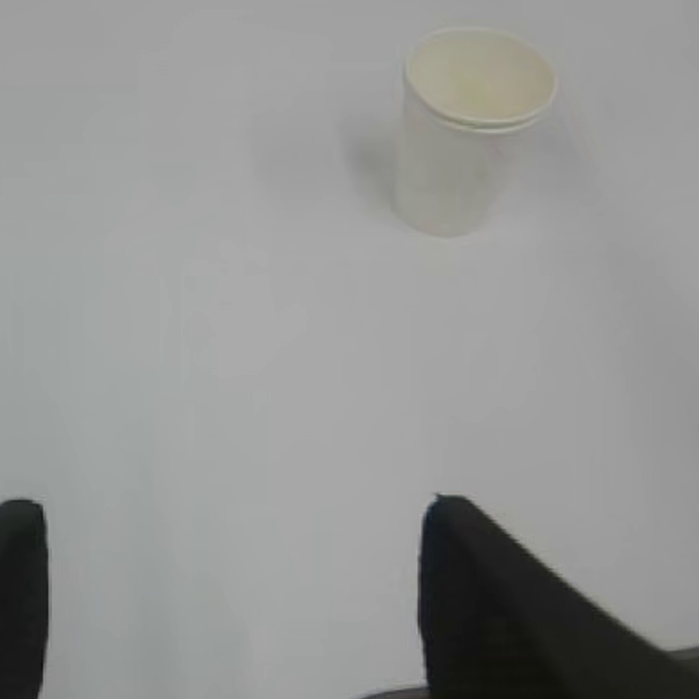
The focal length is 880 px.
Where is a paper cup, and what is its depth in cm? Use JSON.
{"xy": [470, 131], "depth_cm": 40.8}
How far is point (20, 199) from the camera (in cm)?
48.8
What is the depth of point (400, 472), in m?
0.388
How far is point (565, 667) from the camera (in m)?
0.078
